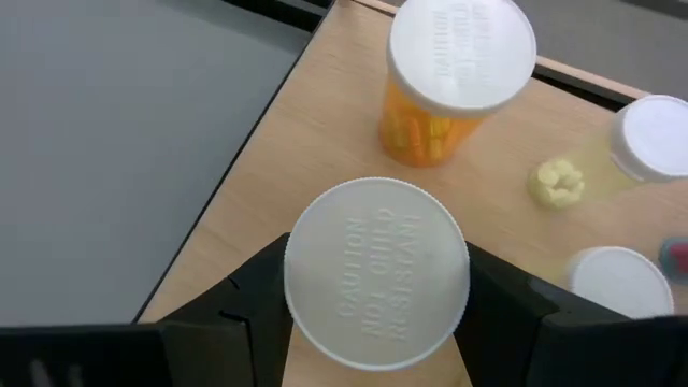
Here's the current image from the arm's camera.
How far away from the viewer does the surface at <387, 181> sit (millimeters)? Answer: It's 91 mm away.
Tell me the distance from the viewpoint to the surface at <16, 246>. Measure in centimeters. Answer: It's roughly 20.4 cm from the lens.
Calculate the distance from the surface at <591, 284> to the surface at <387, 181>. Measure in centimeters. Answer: About 6.2 cm apart.
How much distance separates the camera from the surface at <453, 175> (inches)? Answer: I'd say 6.5 in.
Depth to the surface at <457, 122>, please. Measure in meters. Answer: I'd estimate 0.113 m.
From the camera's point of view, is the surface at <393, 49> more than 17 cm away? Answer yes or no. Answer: no
